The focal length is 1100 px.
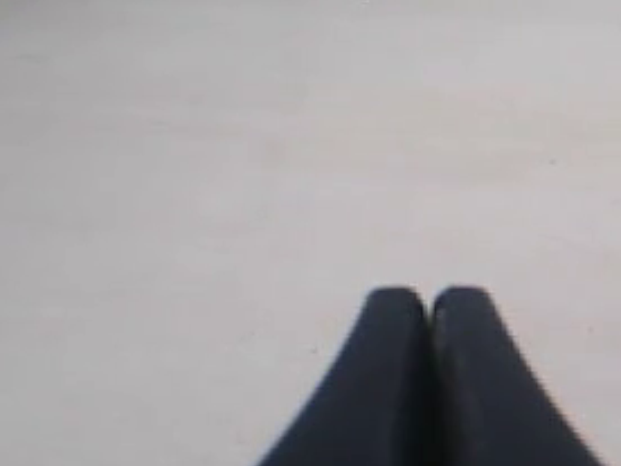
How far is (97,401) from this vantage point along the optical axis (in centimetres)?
41.2

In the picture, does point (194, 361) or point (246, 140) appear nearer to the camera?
point (194, 361)

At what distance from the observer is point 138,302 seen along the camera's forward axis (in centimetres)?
45.4

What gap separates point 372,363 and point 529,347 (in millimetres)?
321

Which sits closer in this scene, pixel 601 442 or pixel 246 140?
pixel 601 442

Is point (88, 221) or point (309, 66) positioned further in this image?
point (309, 66)

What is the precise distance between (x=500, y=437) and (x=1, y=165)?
0.493 meters

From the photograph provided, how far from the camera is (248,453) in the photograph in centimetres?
38.5

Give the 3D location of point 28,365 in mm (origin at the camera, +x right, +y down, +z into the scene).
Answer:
(-102, 47, 432)

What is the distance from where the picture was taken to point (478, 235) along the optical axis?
18.33 inches

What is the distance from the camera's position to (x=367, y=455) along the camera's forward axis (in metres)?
0.085

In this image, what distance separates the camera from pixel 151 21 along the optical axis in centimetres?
67.3

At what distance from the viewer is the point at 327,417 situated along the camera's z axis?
0.299 feet

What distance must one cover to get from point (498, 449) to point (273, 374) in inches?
12.99

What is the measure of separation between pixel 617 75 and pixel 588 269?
16.6cm

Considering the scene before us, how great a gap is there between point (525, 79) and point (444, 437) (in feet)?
1.630

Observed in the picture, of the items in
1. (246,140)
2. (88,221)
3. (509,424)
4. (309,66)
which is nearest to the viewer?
(509,424)

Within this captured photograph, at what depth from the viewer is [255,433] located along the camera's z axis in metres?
0.392

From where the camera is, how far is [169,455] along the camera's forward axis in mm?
388

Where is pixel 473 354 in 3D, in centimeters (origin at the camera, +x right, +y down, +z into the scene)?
(1.5, 1.1, 10.0)

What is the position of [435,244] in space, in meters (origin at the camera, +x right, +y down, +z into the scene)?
(0.052, 0.005, 0.465)

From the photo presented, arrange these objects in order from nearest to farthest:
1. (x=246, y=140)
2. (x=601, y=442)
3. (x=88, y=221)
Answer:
(x=601, y=442), (x=88, y=221), (x=246, y=140)

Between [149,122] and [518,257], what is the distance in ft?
0.709
